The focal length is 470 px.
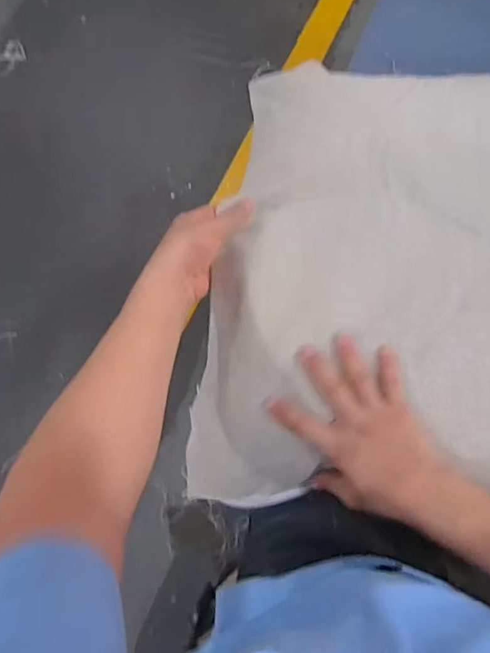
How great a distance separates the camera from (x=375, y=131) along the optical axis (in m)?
0.54

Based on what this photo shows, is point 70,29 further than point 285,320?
Yes

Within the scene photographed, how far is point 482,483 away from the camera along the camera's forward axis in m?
0.47

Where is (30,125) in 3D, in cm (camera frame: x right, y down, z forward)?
(-71.7, -69.0, 164.2)

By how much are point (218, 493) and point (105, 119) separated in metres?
1.53

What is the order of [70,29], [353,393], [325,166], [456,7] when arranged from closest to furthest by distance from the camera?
[353,393]
[325,166]
[456,7]
[70,29]

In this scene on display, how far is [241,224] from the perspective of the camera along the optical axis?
0.53 metres

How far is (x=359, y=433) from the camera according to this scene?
1.557 feet

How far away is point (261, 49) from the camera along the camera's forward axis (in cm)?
164.1

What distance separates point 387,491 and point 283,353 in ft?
0.56

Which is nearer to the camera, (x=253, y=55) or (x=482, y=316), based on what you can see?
(x=482, y=316)

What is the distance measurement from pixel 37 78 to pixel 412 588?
186.2 cm

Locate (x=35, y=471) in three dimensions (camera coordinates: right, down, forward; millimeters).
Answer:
(-142, 99, 361)

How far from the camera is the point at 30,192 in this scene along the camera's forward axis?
1.64 meters

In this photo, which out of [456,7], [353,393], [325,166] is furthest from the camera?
[456,7]

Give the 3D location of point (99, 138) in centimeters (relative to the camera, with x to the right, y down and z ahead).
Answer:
(-50.7, -67.4, 169.4)

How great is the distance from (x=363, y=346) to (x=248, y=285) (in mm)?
142

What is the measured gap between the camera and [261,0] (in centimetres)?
159.2

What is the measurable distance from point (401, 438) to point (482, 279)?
19.8 cm

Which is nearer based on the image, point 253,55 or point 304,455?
point 304,455

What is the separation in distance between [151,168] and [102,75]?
0.36 metres

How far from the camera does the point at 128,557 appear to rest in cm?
127.1

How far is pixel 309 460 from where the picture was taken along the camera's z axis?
1.728 feet
